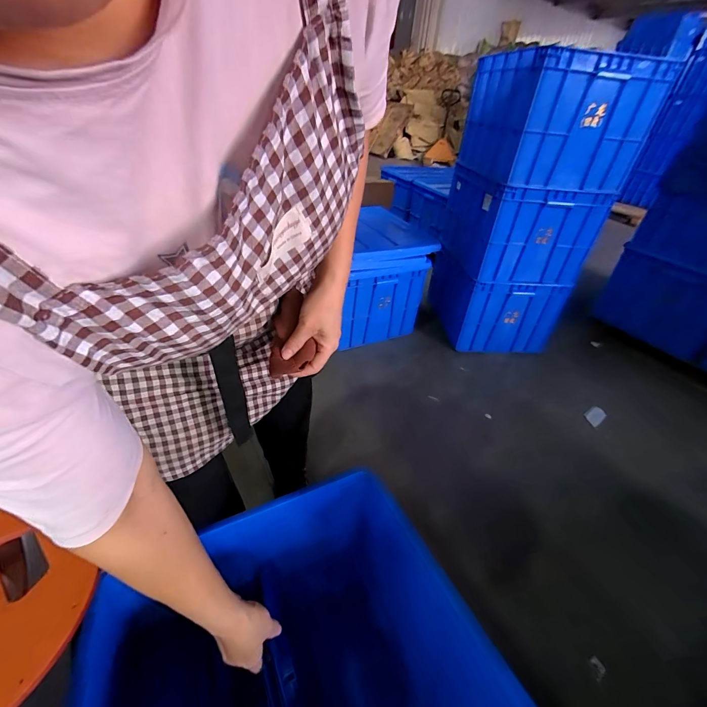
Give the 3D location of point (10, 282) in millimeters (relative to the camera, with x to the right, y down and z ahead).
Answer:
(-155, -32, 153)

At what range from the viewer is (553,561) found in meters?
0.942

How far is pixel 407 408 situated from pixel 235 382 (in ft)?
3.288

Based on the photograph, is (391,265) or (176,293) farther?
(391,265)

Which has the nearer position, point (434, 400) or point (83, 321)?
point (83, 321)

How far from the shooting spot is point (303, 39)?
0.193m

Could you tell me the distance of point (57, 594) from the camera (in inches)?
14.68

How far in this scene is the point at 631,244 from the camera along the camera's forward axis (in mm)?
1654

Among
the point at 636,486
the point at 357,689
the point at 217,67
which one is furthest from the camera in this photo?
the point at 636,486

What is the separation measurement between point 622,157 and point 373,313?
1066 millimetres

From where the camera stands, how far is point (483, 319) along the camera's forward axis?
5.166ft

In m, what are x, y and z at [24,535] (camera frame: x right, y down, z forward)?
(-0.411, 0.227, 0.425)

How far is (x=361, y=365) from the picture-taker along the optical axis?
1.600 metres

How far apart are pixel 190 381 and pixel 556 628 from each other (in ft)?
3.362

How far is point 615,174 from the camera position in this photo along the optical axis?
125.2cm

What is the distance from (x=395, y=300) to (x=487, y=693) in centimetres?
135.2

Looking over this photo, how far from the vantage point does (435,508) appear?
1082 mm

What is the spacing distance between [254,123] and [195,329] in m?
0.139

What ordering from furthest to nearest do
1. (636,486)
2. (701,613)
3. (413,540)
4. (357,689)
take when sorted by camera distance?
(636,486), (701,613), (357,689), (413,540)

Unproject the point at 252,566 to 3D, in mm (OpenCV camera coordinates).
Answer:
(-190, 401, 642)

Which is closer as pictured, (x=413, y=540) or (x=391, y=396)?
(x=413, y=540)

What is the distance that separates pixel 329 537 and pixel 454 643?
0.971 ft

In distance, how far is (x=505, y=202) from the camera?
4.213ft
